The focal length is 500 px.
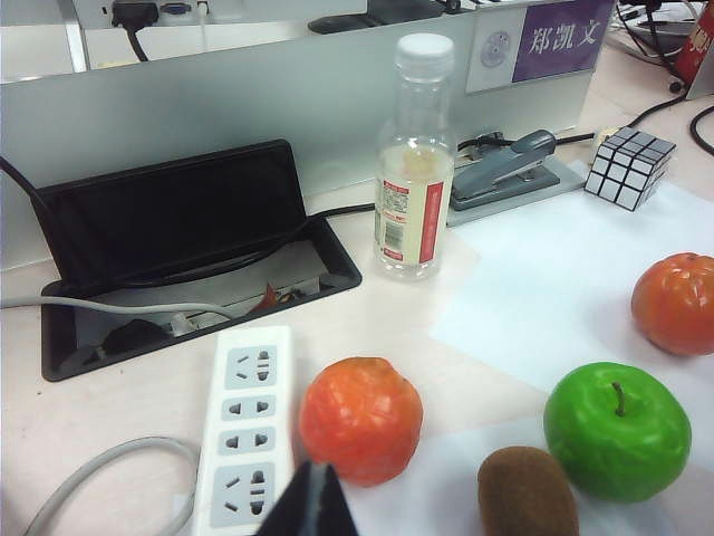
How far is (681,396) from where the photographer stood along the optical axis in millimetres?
376

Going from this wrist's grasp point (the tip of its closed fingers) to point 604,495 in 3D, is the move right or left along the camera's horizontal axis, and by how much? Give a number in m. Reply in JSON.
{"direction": "right", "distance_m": 0.146}

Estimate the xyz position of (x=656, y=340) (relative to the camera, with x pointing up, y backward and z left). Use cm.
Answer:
(-5.4, -38.7, -22.0)

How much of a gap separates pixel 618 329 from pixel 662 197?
0.221m

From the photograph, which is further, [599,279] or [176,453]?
[599,279]

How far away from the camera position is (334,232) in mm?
508

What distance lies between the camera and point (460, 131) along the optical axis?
1.915 ft

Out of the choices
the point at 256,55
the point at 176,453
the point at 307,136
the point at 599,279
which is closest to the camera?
the point at 176,453

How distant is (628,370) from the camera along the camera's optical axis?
31.4 centimetres

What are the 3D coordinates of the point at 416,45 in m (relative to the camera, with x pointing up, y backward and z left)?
(0.151, -0.342, -0.034)

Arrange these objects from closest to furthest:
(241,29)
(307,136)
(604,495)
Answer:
(604,495)
(307,136)
(241,29)

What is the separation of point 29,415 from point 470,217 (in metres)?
0.415

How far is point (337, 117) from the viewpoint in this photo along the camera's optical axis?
1.667ft

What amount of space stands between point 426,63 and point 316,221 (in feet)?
0.725

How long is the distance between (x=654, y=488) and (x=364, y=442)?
0.538 ft

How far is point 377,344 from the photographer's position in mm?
410

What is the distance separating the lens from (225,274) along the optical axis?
18.77 inches

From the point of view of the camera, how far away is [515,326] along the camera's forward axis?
424 mm

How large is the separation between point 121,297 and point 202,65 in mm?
213

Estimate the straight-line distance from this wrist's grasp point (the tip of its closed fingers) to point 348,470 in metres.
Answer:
0.210

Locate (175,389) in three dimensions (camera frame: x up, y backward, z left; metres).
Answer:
(-0.089, -0.377, 0.142)

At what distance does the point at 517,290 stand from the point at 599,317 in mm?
70

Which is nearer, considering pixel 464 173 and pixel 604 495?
pixel 604 495

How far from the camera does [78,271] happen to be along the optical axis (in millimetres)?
449

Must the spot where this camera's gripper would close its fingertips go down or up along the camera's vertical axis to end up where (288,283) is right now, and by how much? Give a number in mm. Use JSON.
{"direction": "up", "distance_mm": 25}

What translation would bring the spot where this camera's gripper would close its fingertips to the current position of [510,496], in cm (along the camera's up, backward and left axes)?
(-8.3, -17.7, -8.6)

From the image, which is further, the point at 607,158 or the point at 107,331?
the point at 607,158
